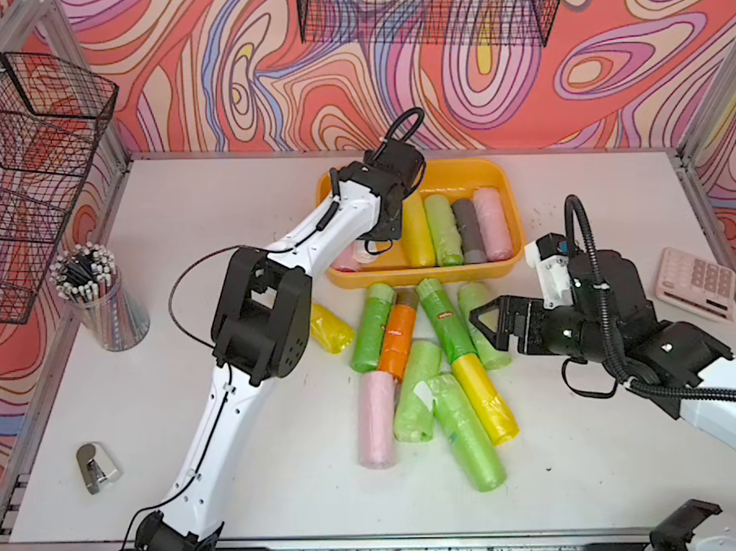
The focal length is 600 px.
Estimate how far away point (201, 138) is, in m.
1.229
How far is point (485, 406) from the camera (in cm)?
85.4
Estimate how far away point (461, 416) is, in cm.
84.2
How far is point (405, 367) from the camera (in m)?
0.895
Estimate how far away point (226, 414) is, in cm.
64.0
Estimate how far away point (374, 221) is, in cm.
76.6
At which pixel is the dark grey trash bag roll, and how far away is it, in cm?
(471, 242), 104.1 cm
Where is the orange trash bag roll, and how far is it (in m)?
(393, 359), 0.918 m
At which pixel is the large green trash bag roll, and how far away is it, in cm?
(475, 454), 81.4 cm
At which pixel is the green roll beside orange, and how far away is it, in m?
(374, 320), 0.949 m
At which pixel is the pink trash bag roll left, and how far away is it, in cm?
(378, 390), 86.8 cm
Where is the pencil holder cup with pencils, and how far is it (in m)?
(85, 275), 0.872 m
